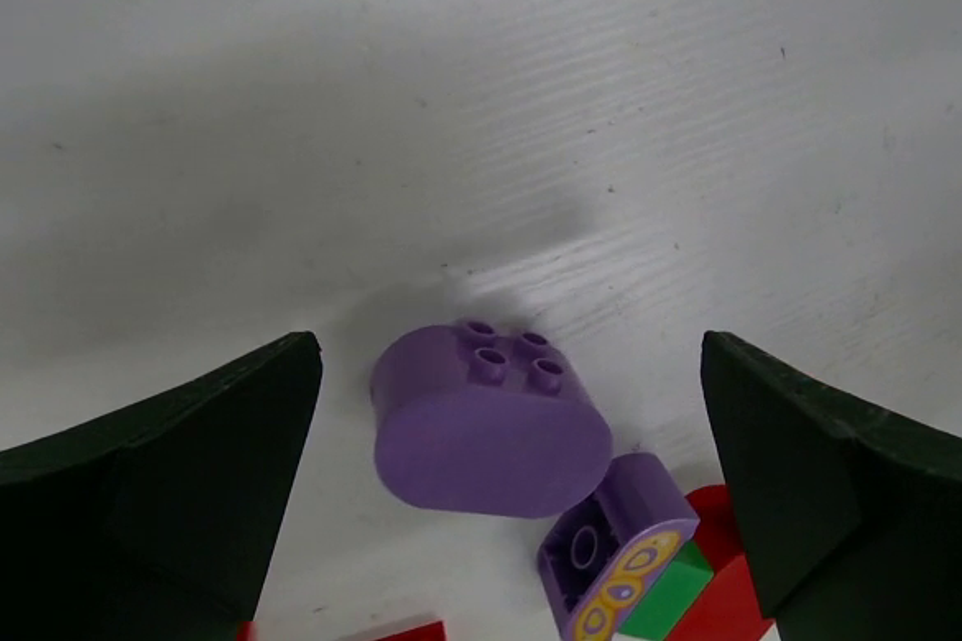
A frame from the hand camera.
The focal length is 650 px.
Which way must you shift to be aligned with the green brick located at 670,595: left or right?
right
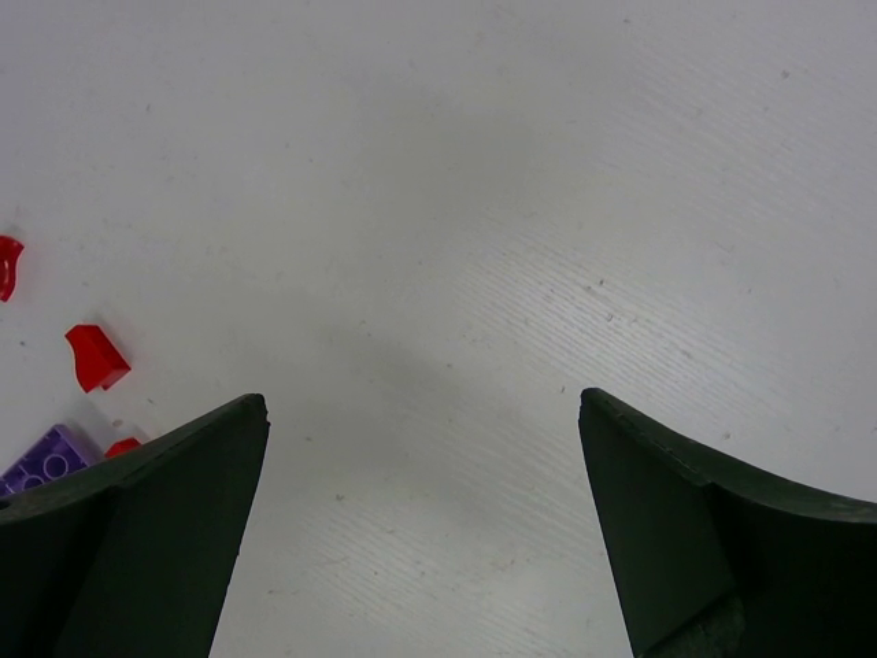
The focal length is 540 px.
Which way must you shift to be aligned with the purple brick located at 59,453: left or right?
left
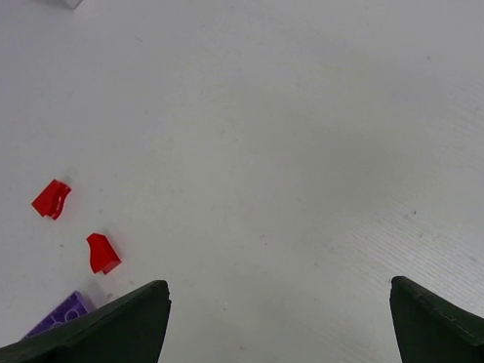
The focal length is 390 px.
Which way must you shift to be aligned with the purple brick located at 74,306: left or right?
left
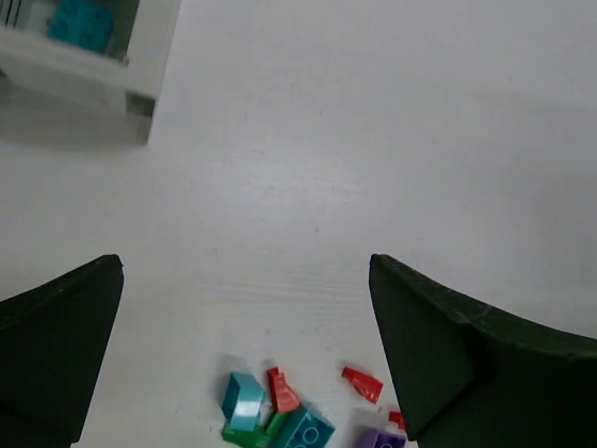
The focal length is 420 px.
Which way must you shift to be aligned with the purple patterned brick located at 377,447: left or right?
right
